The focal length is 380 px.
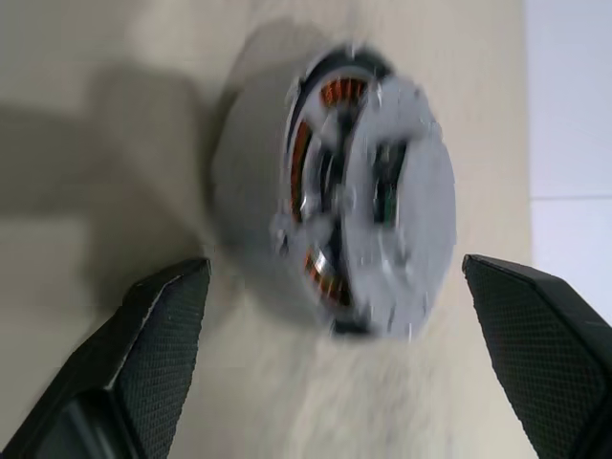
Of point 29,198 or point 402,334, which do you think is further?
point 402,334

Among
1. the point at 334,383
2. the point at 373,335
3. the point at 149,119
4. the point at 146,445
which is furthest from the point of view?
the point at 334,383

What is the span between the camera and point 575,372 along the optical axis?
6.1 centimetres

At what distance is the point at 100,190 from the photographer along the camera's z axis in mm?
81

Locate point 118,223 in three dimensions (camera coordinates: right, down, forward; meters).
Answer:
(-0.044, -0.002, 0.085)

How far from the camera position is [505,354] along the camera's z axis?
83mm

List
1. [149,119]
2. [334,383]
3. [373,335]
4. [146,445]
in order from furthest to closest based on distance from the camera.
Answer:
[334,383] → [373,335] → [149,119] → [146,445]

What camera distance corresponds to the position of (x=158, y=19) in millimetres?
89

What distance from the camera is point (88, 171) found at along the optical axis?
7.9 centimetres

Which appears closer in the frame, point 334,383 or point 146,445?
point 146,445

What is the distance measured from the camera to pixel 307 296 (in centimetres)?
10.2

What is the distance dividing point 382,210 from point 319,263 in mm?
25

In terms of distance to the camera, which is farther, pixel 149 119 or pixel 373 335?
pixel 373 335

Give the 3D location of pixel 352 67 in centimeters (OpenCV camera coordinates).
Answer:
(1.3, -5.0, 11.2)

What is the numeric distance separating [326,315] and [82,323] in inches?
2.35

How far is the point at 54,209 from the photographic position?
0.074 metres

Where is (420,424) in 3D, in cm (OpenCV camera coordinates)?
(7.4, 12.6, 24.2)

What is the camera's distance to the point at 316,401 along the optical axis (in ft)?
0.493

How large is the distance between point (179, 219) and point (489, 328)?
3.28 inches

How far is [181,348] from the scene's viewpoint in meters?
0.079

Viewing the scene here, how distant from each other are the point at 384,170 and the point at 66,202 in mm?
81

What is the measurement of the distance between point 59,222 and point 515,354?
9.9 centimetres

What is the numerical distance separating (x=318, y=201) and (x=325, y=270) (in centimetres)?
1.9
